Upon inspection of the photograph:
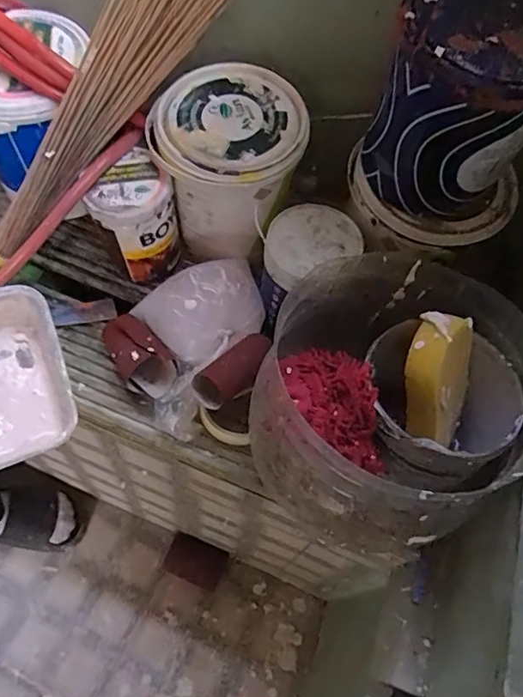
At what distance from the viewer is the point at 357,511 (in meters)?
0.417

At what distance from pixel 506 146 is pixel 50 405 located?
1.391 feet

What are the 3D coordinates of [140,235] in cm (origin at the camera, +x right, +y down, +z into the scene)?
(-14.4, -13.4, 59.1)

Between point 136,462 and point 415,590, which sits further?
point 136,462

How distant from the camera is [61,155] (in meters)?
0.546

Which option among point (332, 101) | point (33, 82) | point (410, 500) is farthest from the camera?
point (332, 101)

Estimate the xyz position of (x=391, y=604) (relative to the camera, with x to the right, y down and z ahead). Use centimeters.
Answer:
(14.3, 28.4, 57.0)

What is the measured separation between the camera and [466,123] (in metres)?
0.408

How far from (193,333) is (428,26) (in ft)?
1.183

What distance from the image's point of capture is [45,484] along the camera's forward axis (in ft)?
3.304

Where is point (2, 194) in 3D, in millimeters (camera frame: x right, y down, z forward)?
(-383, -227, 729)

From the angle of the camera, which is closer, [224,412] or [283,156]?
[283,156]

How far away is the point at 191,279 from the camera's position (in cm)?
57.2

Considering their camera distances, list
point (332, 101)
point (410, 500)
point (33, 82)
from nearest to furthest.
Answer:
1. point (410, 500)
2. point (33, 82)
3. point (332, 101)

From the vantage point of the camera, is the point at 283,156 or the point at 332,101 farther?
the point at 332,101

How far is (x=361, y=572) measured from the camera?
70.6 centimetres

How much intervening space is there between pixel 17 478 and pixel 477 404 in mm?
874

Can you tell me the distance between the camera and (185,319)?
569mm

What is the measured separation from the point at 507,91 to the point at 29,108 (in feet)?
1.582

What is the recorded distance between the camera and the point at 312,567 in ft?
2.657

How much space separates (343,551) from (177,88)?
0.606 m

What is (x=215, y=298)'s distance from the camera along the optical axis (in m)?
0.567

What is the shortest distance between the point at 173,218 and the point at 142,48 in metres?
0.185
